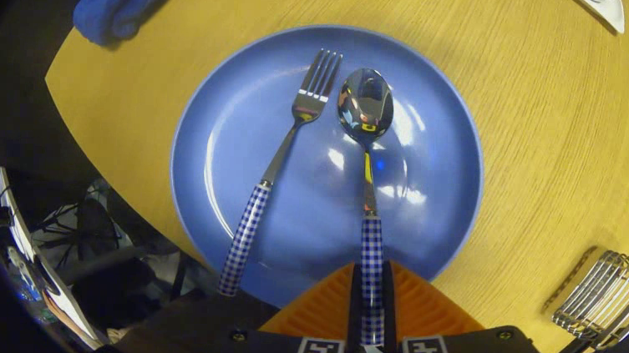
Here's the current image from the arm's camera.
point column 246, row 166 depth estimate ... 190 mm
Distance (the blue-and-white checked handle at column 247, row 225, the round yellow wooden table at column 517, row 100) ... 219 mm
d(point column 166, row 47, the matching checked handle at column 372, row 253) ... 268 mm
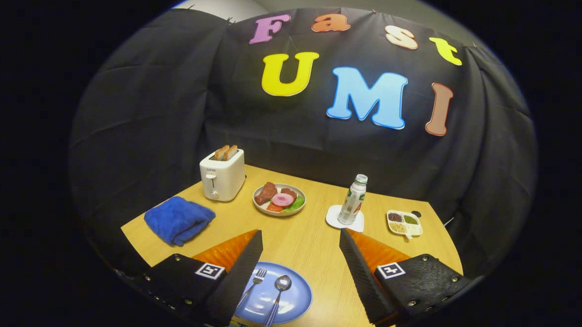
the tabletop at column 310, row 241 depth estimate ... 413 mm
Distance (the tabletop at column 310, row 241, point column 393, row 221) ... 327 mm
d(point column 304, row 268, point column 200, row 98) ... 1098 mm
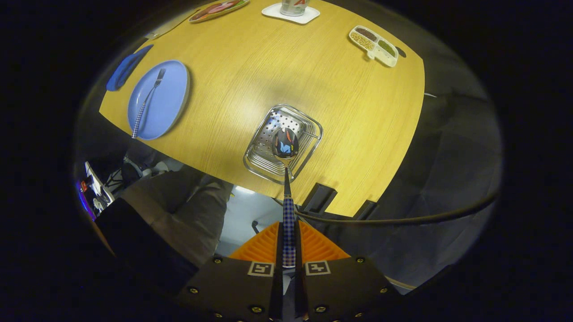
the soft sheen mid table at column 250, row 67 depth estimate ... 214 mm
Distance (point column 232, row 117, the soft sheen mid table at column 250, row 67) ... 125 mm
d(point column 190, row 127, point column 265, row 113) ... 157 mm
